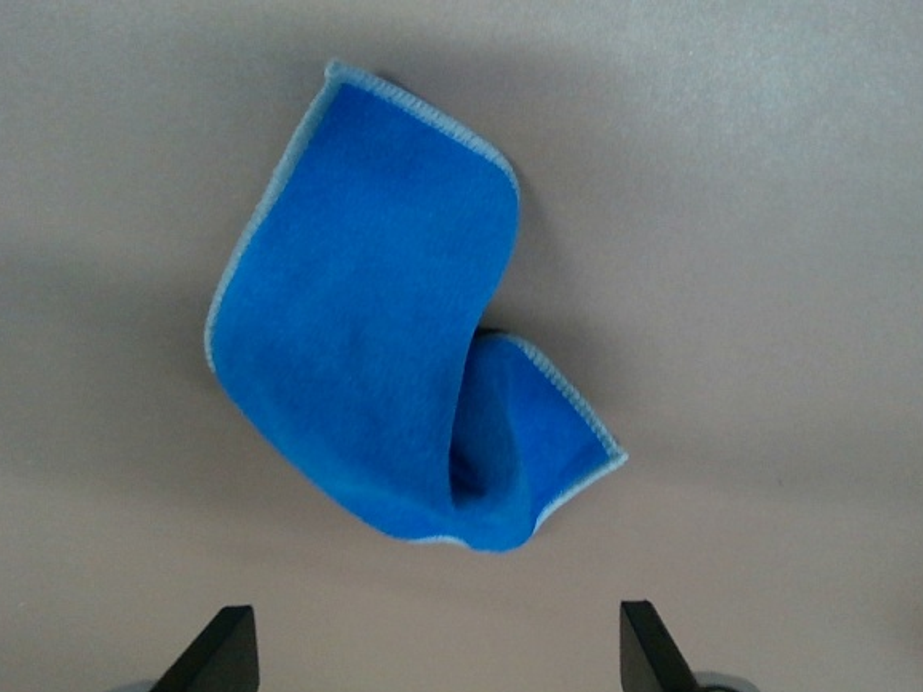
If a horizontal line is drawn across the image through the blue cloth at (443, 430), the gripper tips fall below it.
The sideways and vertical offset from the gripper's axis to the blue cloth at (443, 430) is 1 millimeter left and 40 millimeters up.
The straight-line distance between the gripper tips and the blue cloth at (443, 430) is 59 millimeters.
